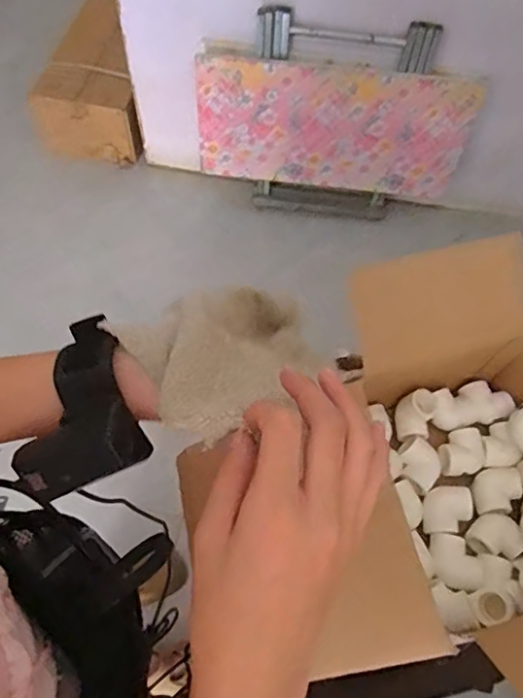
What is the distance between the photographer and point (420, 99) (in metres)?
1.276

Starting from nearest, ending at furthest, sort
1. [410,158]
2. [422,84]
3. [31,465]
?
1. [31,465]
2. [422,84]
3. [410,158]

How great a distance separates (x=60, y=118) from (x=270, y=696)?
1662 mm

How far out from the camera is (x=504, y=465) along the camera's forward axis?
59.9cm

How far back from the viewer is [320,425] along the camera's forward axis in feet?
0.767

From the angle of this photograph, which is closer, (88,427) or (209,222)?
(88,427)

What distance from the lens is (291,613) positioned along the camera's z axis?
21.4cm

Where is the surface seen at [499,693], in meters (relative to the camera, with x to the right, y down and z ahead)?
(0.470, 0.683, 1.133)

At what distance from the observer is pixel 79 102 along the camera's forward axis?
1516 millimetres

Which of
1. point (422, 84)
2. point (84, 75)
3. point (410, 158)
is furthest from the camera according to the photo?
point (84, 75)

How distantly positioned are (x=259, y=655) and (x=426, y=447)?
0.431 meters

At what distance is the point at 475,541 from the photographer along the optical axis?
0.571 meters

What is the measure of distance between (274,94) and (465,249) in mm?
972

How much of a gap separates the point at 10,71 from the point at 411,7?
61.05 inches

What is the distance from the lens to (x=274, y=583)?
0.210m

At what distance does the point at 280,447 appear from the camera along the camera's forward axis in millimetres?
218

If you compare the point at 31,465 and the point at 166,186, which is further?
the point at 166,186

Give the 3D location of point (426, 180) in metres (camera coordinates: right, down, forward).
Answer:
(0.427, -0.438, 1.454)

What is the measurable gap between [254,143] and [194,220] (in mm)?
337

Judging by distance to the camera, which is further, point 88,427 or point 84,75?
point 84,75

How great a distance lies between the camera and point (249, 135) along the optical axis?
4.618ft

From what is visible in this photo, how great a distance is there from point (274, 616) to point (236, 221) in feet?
5.038

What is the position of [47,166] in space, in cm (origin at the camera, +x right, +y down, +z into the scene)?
(-62.9, -53.6, 162.8)
